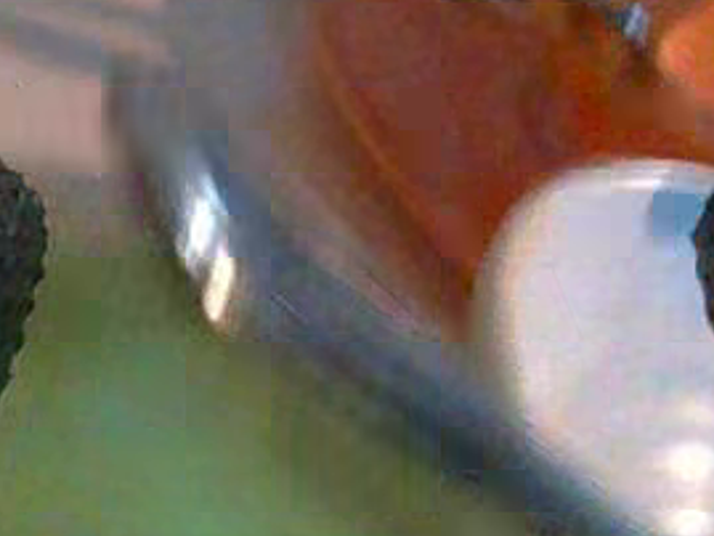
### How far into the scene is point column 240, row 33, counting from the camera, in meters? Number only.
0.31

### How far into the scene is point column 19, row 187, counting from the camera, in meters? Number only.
0.10

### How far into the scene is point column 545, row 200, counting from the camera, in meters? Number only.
0.17

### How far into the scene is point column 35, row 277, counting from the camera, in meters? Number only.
0.10

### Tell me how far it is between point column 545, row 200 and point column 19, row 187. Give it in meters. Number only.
0.09

